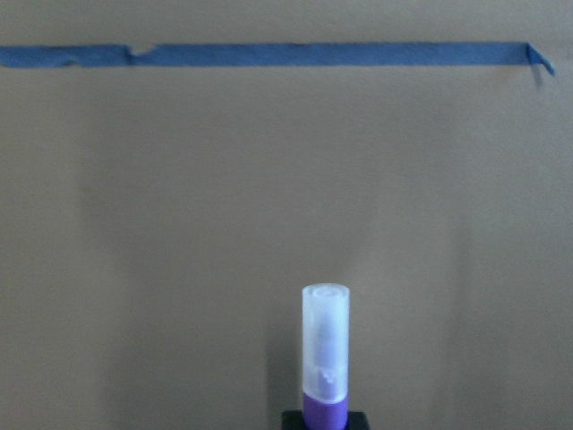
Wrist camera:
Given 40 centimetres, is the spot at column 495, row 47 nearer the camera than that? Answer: yes
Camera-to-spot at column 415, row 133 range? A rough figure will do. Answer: approximately 19 centimetres
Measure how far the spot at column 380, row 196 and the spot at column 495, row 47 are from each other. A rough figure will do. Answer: approximately 8 centimetres
